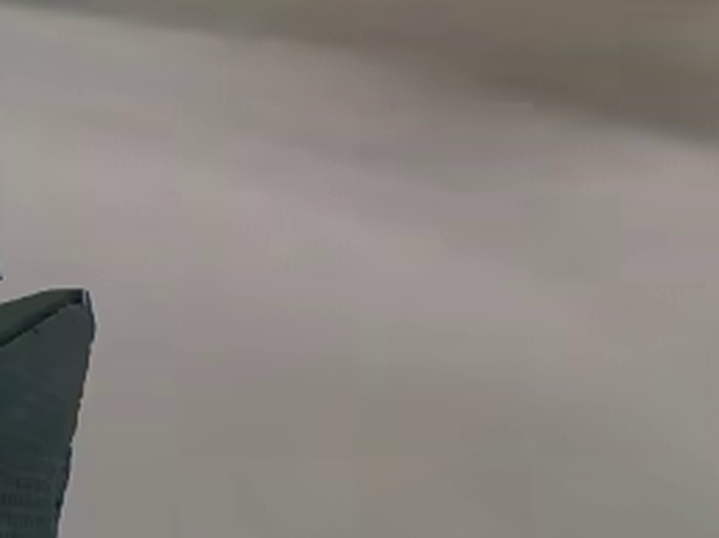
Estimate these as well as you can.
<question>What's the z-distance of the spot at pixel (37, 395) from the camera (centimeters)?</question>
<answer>8.7 centimeters.</answer>
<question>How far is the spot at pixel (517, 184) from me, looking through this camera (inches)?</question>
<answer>11.9 inches.</answer>
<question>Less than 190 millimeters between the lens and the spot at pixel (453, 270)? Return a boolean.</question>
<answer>False</answer>
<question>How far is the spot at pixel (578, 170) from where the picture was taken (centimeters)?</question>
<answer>31.0 centimeters.</answer>
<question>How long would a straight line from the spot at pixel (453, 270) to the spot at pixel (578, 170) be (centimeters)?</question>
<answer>6.6 centimeters.</answer>
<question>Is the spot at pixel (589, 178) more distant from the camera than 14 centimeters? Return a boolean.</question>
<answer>True</answer>
